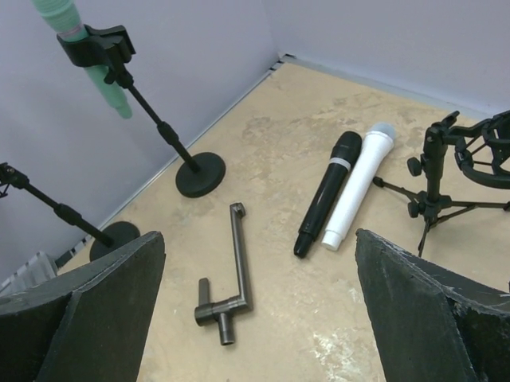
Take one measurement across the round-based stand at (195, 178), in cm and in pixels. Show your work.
Actual size ≈ 10.4 cm
Edge pixels: (179, 191), (220, 159)
Size in the image = √((220 - 179)² + (191 - 159)²) = 52 px
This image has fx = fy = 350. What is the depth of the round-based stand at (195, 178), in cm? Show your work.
Distance from the camera = focal length × actual size / size in the image = 350 × 10.4 / 52 = 70.0 cm
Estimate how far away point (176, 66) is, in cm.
75.0
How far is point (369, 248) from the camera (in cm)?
13.0
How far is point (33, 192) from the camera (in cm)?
53.1
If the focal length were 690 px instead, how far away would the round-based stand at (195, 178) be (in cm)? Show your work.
Distance from the camera = focal length × actual size / size in the image = 690 × 10.4 / 52 = 138.0 cm
